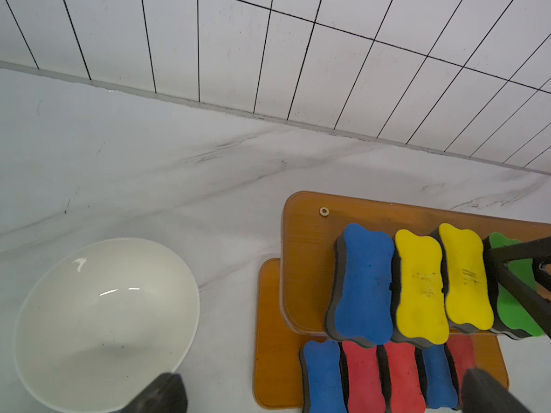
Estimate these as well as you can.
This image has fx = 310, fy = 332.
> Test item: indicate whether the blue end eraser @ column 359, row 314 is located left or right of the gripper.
Right
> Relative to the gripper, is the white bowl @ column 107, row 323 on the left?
Yes
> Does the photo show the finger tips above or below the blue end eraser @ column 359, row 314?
Below
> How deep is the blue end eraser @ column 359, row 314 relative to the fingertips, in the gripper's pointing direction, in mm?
76 mm
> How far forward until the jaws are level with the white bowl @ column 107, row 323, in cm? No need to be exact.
14 cm
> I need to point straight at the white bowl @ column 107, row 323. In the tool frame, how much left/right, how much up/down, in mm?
178 mm to the left; 119 mm down
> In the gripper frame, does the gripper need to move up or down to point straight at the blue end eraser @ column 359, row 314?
Down
